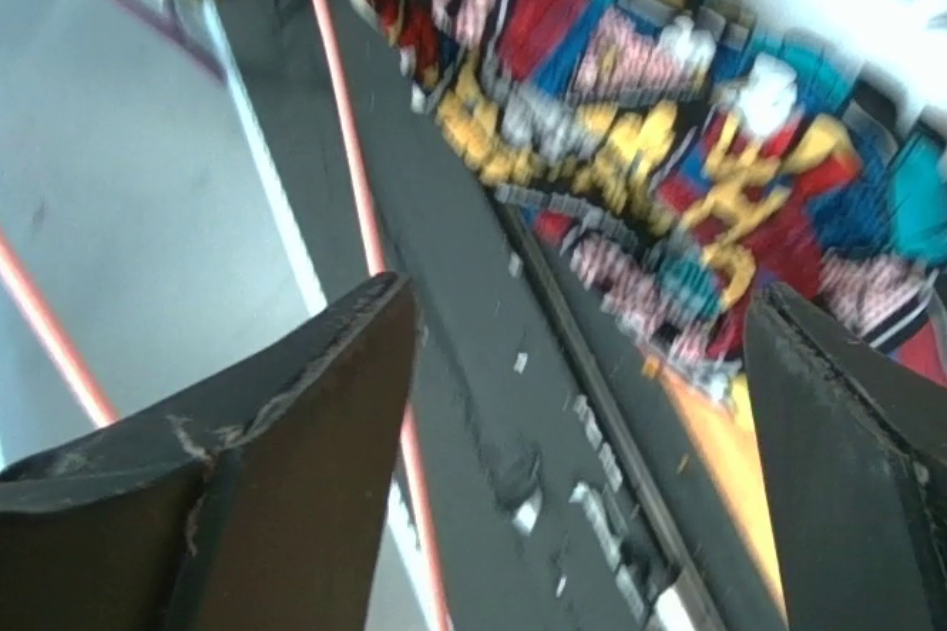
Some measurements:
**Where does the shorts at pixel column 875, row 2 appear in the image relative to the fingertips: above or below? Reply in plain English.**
The shorts at pixel column 875, row 2 appears above the fingertips in the image.

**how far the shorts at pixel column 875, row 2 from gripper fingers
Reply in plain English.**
Straight-line range from the fingertips to the shorts at pixel column 875, row 2: 20.8cm.

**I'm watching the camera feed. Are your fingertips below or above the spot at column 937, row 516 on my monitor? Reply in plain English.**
The fingertips appear above the spot at column 937, row 516 in the 2D image.

